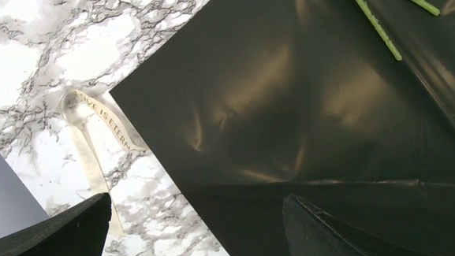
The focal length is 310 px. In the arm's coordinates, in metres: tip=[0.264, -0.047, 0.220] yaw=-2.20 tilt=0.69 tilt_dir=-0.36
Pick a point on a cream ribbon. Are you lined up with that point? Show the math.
Cream ribbon: pixel (87, 153)
Spot straight below the gripper: (239, 142)
Gap right in the picture ≈ -0.198 m
Gap up in the picture ≈ -0.023 m
Picture right, in the arm's axes = (cos(yaw), sin(yaw)) = (cos(-2.20), sin(-2.20)) = (-0.589, -0.808)
Picture up, in the arm's axes = (-sin(yaw), cos(yaw)) = (0.808, -0.589)
Move = gap right × picture right + gap up × picture up = -0.198 × (-0.589, -0.808) + (-0.023) × (0.808, -0.589) = (0.098, 0.174) m
New position = tip + move = (0.264, -0.047) + (0.098, 0.174) = (0.362, 0.127) m
Length of the move = √(0.098² + 0.174²) = 0.200 m
Lined up (within 0.02 m)? 0.200 ≥ 0.02, so no
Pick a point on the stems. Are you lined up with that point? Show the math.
Stems: pixel (368, 12)
Spot straight below the gripper: (239, 142)
Gap right in the picture ≈ 0.116 m
Gap up in the picture ≈ 0.124 m
Picture right, in the arm's axes = (cos(yaw), sin(yaw)) = (cos(-2.20), sin(-2.20)) = (-0.589, -0.808)
Picture up, in the arm's axes = (-sin(yaw), cos(yaw)) = (0.808, -0.589)
Move = gap right × picture right + gap up × picture up = 0.116 × (-0.589, -0.808) + 0.124 × (0.808, -0.589) = (0.032, -0.167) m
New position = tip + move = (0.264, -0.047) + (0.032, -0.167) = (0.296, -0.214) m
Length of the move = √(0.032² + (-0.167)²) = 0.170 m
Lined up (within 0.02 m)? 0.170 ≥ 0.02, so no
